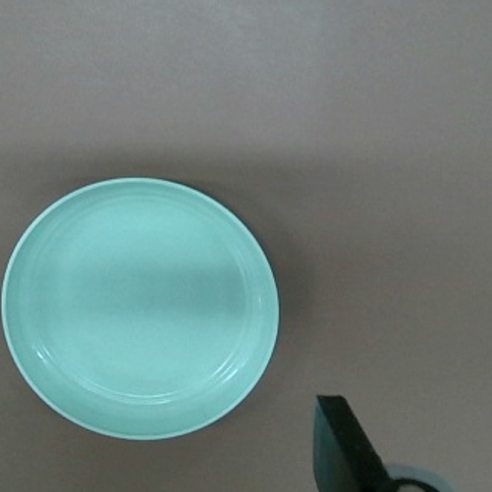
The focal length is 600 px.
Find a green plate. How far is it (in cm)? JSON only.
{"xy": [140, 299], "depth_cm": 44.3}
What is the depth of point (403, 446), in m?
0.462
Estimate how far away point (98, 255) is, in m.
0.437
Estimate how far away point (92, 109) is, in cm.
42.3
